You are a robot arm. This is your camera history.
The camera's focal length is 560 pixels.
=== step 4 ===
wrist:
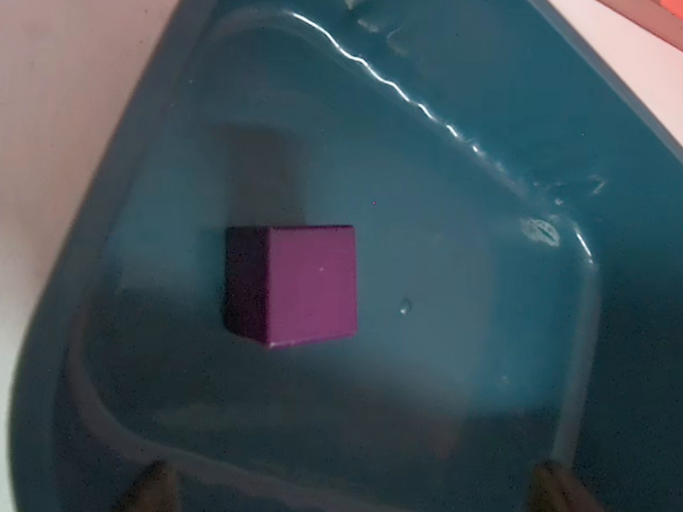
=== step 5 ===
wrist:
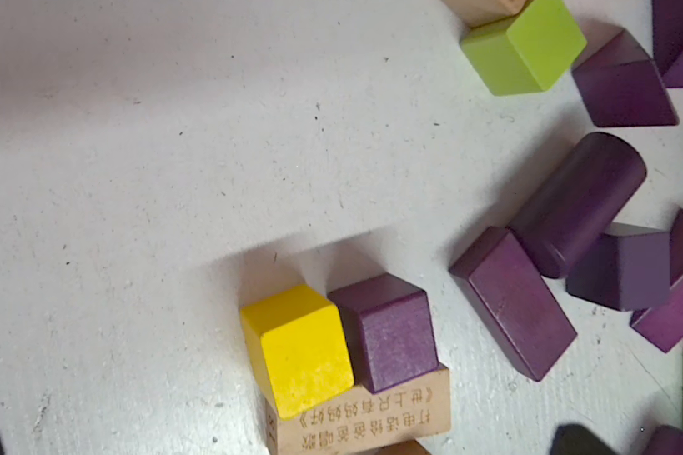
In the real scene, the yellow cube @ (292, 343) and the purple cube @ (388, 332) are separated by 37mm, point to point.
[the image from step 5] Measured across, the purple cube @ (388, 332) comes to 32mm.
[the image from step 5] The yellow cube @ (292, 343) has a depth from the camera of 188mm.
